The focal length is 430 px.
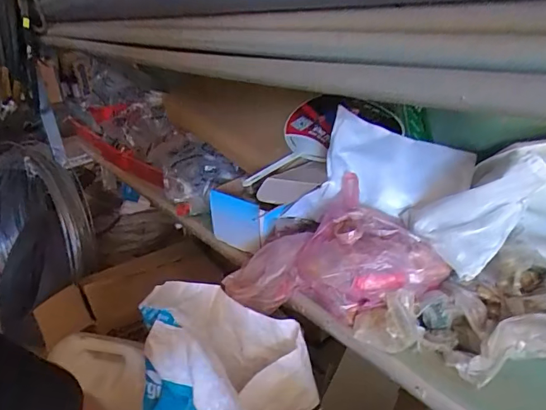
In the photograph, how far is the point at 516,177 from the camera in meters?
0.564

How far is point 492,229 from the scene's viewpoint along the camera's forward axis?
595 mm

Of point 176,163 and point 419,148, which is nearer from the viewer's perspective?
point 419,148

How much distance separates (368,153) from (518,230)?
25.1cm

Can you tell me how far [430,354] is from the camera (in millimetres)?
546

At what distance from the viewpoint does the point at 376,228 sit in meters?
0.608

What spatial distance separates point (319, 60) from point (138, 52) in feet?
1.515

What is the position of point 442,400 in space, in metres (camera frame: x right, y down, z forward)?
(0.191, 0.220, 0.486)

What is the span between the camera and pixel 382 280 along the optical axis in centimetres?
56.6

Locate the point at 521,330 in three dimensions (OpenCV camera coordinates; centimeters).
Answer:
(29.4, 14.9, 51.0)

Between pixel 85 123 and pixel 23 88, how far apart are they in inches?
7.81

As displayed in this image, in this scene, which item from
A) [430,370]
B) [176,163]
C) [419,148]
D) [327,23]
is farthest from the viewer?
[176,163]

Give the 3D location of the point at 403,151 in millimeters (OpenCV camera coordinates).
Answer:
(217, -89, 717)

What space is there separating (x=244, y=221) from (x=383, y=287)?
32.3cm

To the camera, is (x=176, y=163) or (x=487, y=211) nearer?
(x=487, y=211)

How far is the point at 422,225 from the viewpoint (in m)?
0.622

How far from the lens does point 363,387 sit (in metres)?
1.080

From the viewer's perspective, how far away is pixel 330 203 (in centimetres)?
69.4

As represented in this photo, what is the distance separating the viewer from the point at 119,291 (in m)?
1.366

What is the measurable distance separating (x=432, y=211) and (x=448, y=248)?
0.059m

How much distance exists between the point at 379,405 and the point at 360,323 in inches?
25.63

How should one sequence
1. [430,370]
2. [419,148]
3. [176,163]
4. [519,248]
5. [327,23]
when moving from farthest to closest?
[176,163] > [419,148] > [519,248] > [430,370] > [327,23]
